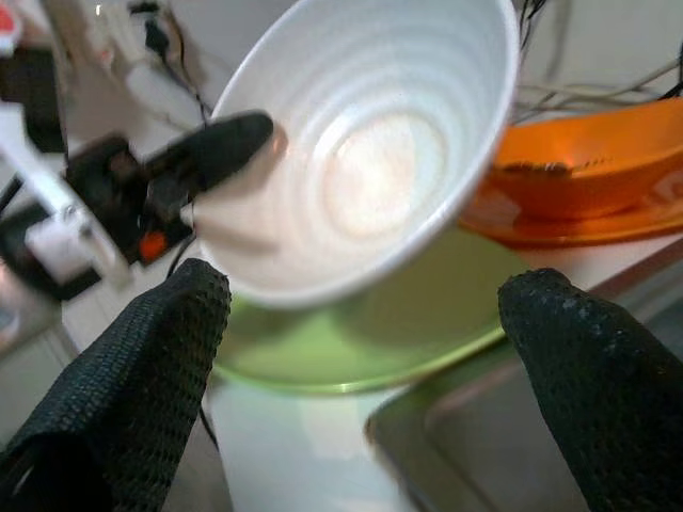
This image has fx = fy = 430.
> Depth to the point at (x=176, y=332), please. No need to be exact.
3 in.
> Has the point at (x=669, y=362) got more than 1 in of space between it and the camera? Write 1 for yes and 0 for no.
1
> If you measured from the camera, would the point at (x=261, y=174) or the point at (x=154, y=51) be closer?
The point at (x=261, y=174).
